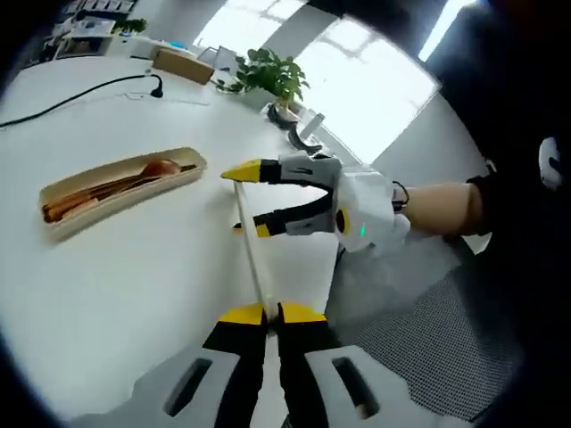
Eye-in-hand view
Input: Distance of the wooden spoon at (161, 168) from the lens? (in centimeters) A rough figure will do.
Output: About 20 cm.
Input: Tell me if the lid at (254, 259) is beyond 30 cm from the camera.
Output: No.
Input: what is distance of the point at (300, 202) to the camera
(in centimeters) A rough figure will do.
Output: About 44 cm.
